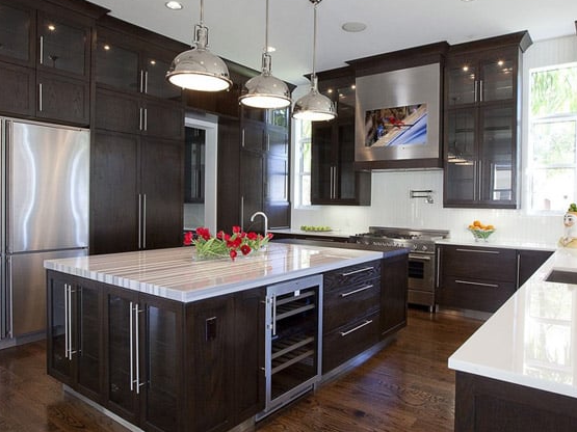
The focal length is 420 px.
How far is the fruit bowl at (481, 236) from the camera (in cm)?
483.6
